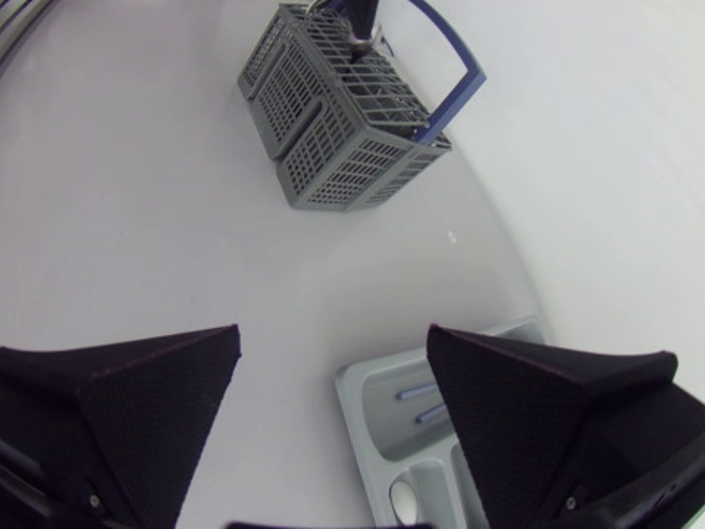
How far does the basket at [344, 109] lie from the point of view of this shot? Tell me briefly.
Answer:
The depth of the basket at [344, 109] is 24.3cm.
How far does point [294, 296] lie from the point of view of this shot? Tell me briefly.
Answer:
The depth of point [294, 296] is 27.4cm.
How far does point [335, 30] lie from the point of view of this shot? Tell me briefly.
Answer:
The depth of point [335, 30] is 29.1cm.
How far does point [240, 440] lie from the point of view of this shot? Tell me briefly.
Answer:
The depth of point [240, 440] is 19.1cm.
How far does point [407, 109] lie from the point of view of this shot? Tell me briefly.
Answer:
The depth of point [407, 109] is 28.5cm.
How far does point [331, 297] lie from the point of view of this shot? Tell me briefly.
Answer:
The depth of point [331, 297] is 29.8cm.
